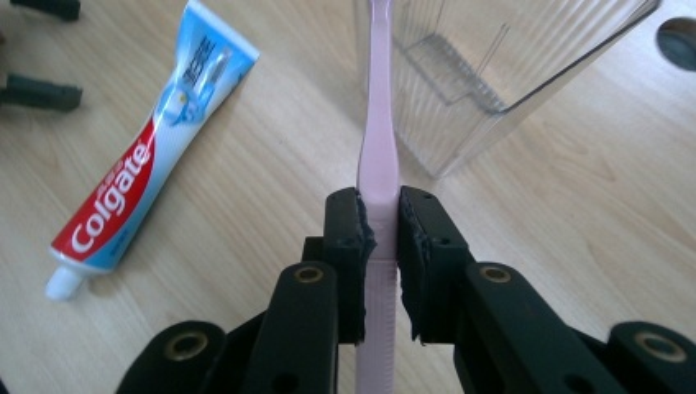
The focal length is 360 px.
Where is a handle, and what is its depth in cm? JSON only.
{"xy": [378, 176], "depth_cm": 9.6}
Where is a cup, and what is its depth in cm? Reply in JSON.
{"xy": [493, 66], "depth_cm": 25.8}
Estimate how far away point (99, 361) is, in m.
0.22
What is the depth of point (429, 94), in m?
0.18
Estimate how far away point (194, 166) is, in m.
0.26
